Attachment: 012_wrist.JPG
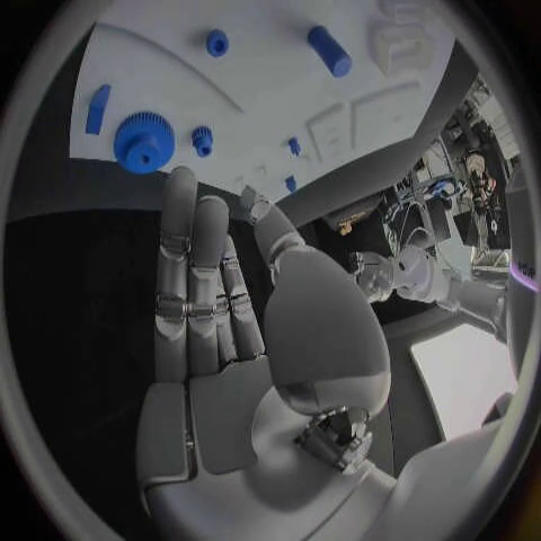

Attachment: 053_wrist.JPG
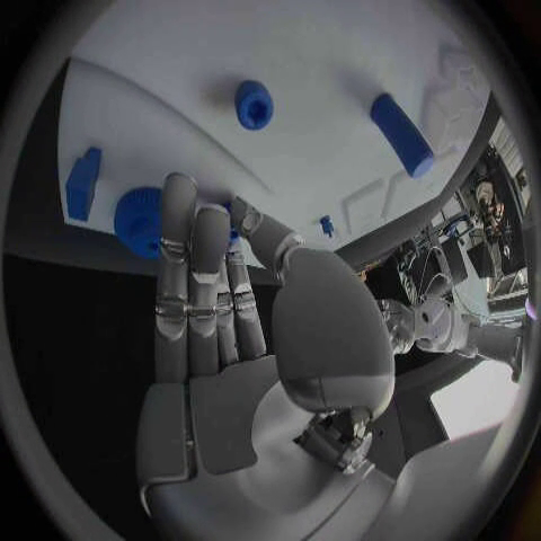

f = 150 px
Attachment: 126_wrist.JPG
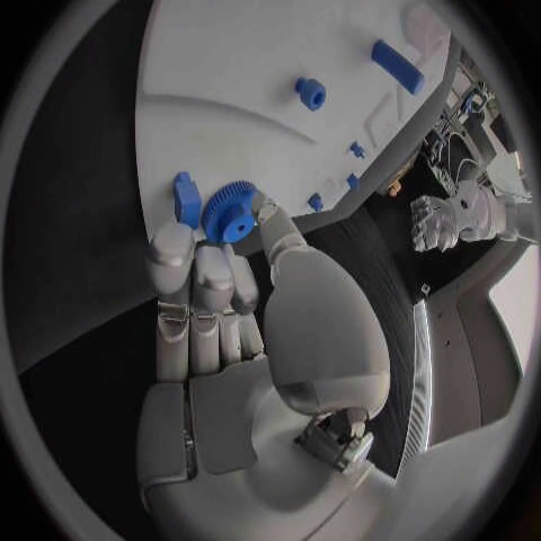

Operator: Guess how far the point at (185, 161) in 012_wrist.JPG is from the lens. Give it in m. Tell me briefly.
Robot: The depth is 0.152 metres.
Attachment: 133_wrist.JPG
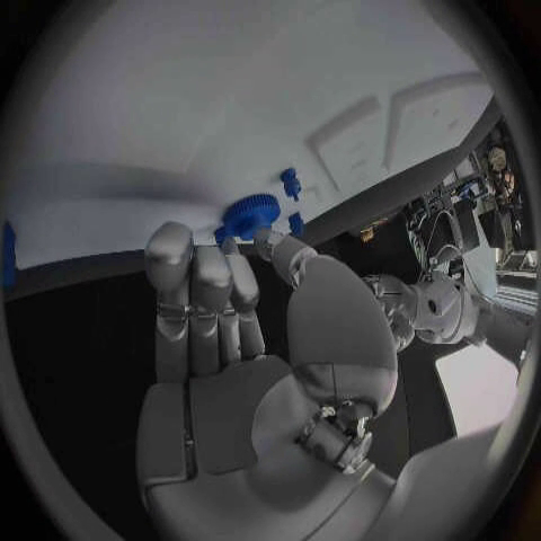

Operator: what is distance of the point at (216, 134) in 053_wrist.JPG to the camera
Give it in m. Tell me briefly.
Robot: Depth: 0.062 metres.
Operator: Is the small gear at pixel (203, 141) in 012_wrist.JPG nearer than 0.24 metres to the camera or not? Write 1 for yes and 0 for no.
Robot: 1
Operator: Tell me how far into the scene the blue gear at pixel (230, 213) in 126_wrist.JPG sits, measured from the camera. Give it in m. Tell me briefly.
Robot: Somewhere near 0.121 metres.
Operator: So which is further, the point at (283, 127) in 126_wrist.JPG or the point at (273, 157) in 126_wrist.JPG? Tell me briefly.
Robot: The point at (273, 157) in 126_wrist.JPG, I'd say.
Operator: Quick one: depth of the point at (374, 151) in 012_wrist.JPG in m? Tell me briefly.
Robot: About 0.251 metres.
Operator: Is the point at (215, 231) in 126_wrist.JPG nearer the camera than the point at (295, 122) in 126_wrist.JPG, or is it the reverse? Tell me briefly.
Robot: The point at (295, 122) in 126_wrist.JPG is closer.
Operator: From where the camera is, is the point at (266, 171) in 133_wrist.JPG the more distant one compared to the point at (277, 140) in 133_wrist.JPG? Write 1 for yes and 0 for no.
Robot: 1
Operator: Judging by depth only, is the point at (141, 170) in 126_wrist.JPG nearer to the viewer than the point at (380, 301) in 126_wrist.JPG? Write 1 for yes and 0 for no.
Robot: 1
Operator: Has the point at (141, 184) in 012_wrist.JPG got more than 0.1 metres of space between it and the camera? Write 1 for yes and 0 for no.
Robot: 1
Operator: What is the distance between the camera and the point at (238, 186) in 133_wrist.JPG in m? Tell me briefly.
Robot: 0.110 metres, roughly.
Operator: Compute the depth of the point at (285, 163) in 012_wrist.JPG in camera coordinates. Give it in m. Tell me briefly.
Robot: It's about 0.229 metres away.
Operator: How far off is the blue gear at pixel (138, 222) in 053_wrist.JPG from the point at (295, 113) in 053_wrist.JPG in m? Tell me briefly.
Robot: Somewhere around 0.111 metres.
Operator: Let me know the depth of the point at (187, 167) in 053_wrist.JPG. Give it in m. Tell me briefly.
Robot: It's roughly 0.077 metres from the lens.
